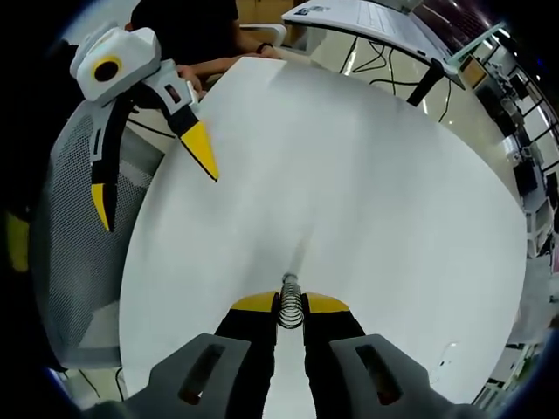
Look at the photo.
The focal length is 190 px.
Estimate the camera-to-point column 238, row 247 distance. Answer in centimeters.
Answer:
20.5 cm
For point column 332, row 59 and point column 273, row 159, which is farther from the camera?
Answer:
point column 332, row 59
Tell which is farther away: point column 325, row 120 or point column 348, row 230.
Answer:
point column 325, row 120
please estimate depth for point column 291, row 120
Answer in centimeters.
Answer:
24.7 cm
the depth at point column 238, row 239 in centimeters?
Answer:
20.7 cm
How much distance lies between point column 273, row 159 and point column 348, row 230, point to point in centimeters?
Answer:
13.0 cm
